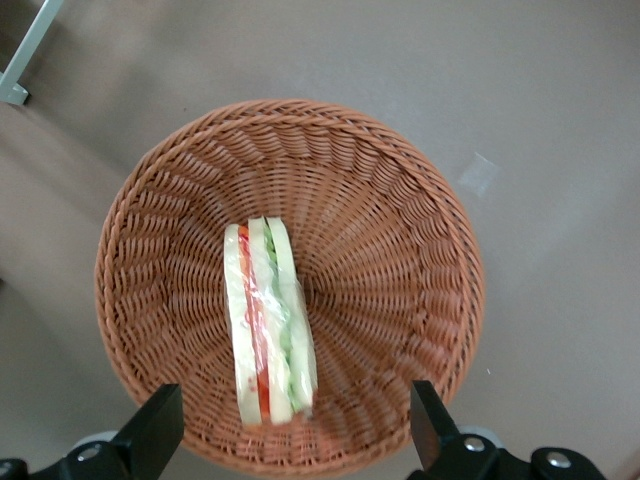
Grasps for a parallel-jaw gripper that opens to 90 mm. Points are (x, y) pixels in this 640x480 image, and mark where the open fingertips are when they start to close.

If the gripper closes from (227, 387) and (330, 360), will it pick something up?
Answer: Yes

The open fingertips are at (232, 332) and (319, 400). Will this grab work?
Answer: No

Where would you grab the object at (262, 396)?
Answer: [[228, 365], [322, 344]]

